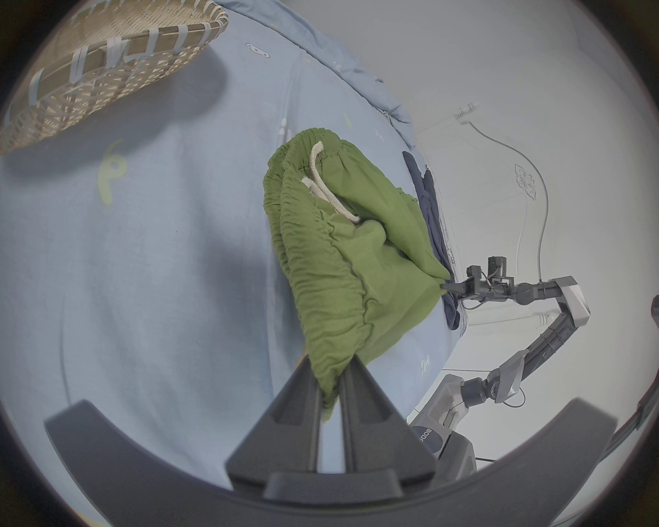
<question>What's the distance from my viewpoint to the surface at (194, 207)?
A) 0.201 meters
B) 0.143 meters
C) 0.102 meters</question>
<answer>C</answer>
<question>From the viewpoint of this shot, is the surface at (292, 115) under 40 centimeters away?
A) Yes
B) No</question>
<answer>A</answer>
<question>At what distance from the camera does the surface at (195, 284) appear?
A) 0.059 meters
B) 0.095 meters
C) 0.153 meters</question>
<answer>B</answer>
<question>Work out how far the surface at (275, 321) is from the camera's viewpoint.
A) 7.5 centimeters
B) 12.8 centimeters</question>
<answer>B</answer>
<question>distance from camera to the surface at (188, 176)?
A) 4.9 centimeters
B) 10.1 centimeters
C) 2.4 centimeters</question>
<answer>B</answer>
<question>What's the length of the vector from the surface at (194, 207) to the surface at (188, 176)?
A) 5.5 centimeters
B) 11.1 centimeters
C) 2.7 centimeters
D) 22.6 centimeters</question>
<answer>C</answer>
